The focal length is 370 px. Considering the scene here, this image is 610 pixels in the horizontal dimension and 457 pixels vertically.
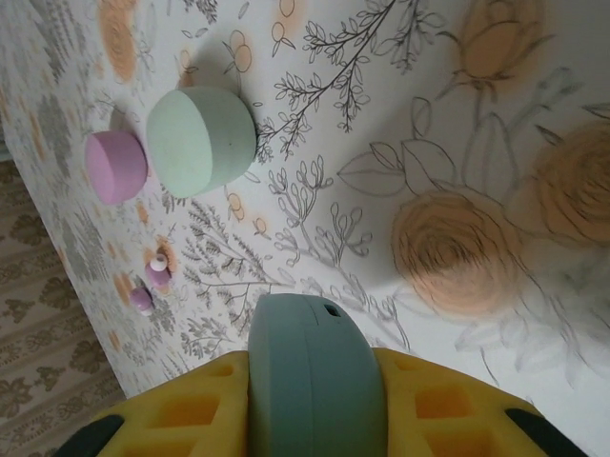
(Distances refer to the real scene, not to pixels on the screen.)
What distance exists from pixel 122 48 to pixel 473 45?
8.00 inches

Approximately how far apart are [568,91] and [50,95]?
426 mm

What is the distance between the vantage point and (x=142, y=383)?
523mm

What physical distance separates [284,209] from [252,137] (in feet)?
0.104

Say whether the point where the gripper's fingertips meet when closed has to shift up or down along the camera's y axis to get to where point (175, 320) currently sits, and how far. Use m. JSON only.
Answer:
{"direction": "down", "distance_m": 0.042}

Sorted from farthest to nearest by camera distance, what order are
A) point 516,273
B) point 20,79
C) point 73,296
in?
point 73,296, point 20,79, point 516,273

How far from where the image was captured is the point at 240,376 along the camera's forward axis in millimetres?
79

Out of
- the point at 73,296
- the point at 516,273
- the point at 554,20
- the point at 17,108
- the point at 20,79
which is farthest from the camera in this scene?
the point at 73,296

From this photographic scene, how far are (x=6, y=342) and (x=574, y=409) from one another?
0.870 metres

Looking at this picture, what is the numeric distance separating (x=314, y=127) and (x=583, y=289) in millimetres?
89

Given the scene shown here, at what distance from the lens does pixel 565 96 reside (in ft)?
0.246

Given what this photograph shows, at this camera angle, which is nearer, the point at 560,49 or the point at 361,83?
the point at 560,49

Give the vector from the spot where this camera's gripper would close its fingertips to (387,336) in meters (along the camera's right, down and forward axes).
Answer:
(0.028, 0.004, 0.042)

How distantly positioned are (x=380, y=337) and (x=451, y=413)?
6.6cm

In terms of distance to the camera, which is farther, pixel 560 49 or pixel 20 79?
pixel 20 79

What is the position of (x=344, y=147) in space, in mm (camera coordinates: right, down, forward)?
(12, -26, 120)

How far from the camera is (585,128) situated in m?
0.074

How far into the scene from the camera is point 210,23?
0.485 ft

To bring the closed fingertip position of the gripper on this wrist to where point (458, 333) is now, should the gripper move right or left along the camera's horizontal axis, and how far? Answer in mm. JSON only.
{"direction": "right", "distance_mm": 45}

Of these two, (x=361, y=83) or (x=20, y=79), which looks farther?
(x=20, y=79)

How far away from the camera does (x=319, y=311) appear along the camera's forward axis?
0.093m

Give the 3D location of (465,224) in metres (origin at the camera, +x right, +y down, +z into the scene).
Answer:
(0.042, -0.001, 0.100)

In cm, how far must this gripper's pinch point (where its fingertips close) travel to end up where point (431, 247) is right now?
4.9

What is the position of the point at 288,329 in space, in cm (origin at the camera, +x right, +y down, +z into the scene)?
(-0.4, 2.3, 8.4)

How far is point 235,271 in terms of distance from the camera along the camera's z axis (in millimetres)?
203

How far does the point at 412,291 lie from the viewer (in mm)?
120

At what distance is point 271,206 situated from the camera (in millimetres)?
160
